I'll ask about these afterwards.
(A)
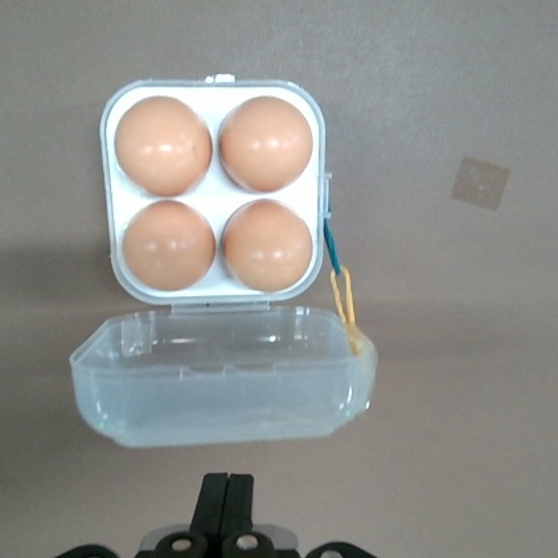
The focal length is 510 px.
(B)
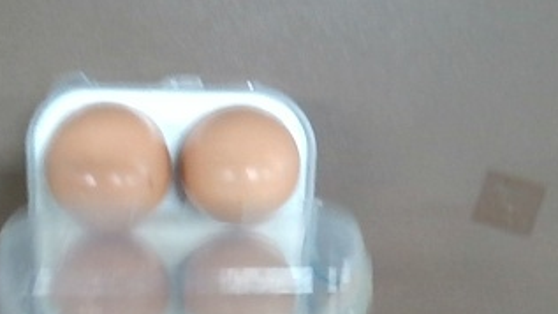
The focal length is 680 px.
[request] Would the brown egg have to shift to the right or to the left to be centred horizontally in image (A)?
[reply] Right
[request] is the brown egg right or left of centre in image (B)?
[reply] Left
